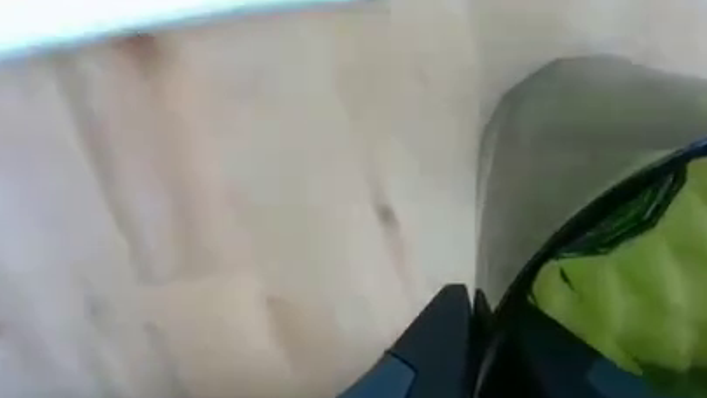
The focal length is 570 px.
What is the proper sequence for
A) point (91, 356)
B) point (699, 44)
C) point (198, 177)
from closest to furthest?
1. point (699, 44)
2. point (198, 177)
3. point (91, 356)

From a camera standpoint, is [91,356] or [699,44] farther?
[91,356]

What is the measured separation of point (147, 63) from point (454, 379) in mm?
153

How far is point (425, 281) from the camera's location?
20.4cm

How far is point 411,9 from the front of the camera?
0.169 m

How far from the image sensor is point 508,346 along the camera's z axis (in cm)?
7.9

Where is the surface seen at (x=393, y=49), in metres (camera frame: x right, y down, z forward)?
(0.013, -0.046, 0.174)

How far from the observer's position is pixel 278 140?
0.190 meters

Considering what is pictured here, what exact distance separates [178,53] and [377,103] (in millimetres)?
63

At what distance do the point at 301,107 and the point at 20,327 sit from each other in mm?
144

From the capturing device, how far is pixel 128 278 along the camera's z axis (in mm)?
218

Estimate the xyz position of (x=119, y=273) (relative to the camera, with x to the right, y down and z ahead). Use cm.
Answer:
(-8.4, 2.7, 21.7)

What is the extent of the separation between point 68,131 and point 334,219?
90 millimetres

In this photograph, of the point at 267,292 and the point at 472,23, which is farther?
the point at 267,292

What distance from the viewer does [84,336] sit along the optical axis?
0.230 m

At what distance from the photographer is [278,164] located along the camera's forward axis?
193 mm

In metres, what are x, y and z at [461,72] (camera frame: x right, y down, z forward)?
(0.034, -0.039, 0.175)

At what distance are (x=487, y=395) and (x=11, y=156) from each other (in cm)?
18.3

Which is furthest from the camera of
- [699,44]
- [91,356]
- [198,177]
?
[91,356]

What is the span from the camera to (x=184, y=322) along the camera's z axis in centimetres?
22.2

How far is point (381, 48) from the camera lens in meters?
0.175

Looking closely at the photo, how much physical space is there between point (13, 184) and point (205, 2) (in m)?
0.100

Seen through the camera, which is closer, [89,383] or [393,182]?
[393,182]
